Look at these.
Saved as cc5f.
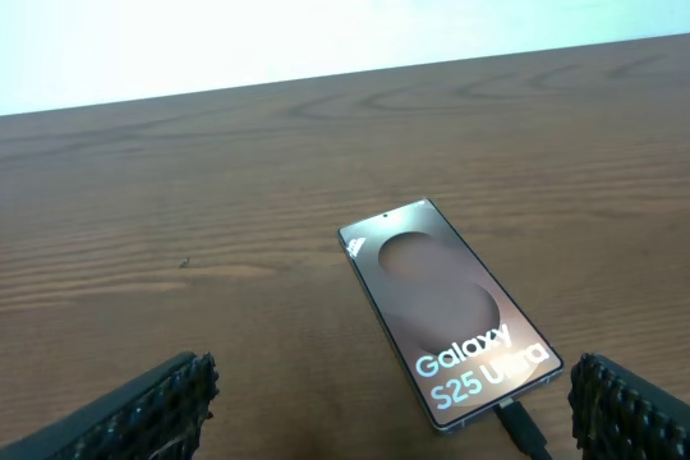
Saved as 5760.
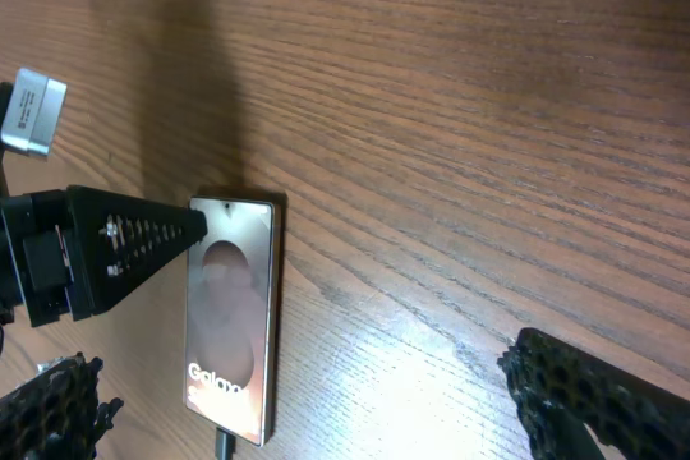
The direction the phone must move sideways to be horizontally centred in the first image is left.
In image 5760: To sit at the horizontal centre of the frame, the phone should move right.
